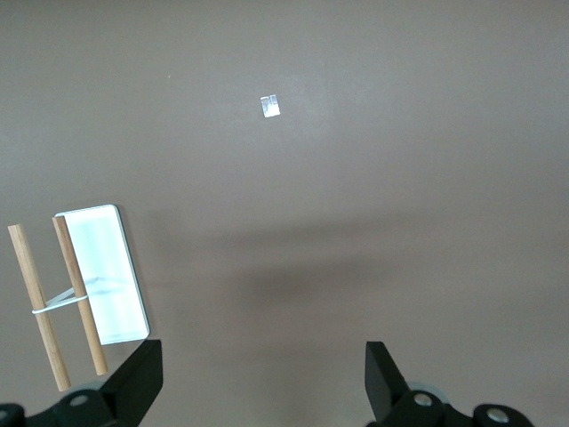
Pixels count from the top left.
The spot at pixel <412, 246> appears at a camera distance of 560 mm.
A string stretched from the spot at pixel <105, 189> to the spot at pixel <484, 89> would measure 614 mm.
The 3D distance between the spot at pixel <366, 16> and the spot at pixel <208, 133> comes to 292 mm.
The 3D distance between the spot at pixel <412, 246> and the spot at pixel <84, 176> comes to 549 mm.
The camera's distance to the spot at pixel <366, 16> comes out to 500 mm.
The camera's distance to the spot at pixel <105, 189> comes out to 564 mm.
